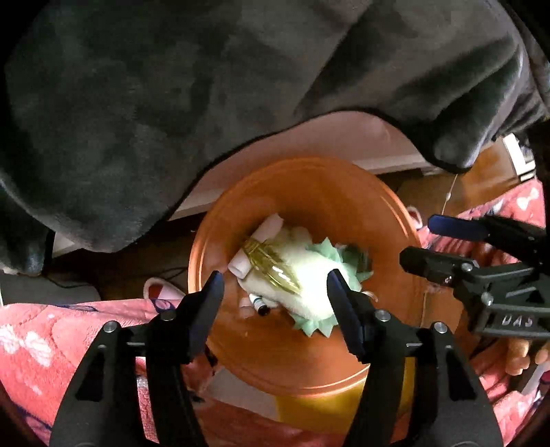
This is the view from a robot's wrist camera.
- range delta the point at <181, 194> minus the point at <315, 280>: -16.5 centimetres
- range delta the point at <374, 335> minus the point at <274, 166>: -12.1 centimetres
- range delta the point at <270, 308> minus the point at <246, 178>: 16.1 centimetres
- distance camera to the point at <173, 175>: 9.5 centimetres
